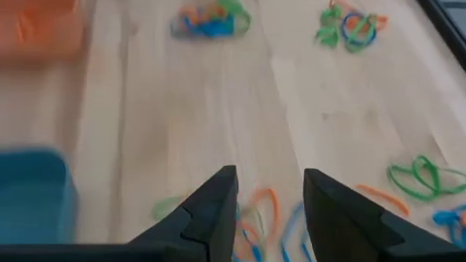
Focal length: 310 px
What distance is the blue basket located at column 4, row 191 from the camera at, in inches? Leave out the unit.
11
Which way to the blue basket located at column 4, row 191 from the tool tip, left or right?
left
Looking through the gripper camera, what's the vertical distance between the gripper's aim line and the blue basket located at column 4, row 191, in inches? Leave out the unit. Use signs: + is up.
-4
